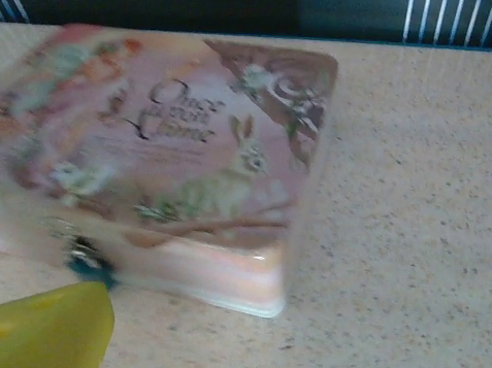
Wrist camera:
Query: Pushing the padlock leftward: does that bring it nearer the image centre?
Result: no
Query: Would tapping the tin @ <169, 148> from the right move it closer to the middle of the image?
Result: no
